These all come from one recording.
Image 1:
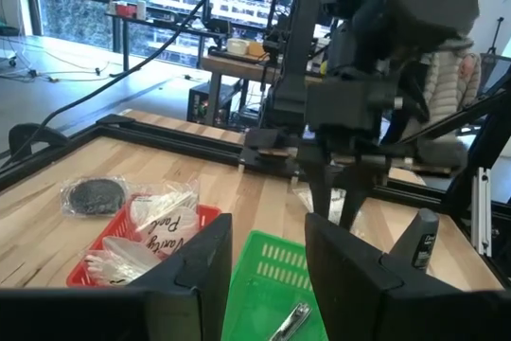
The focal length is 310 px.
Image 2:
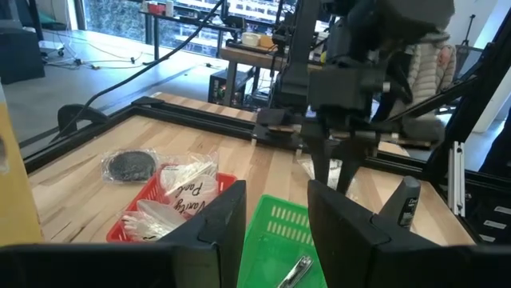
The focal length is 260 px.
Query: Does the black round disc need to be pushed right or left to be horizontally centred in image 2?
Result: Right
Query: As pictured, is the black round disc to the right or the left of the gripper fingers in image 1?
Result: Left
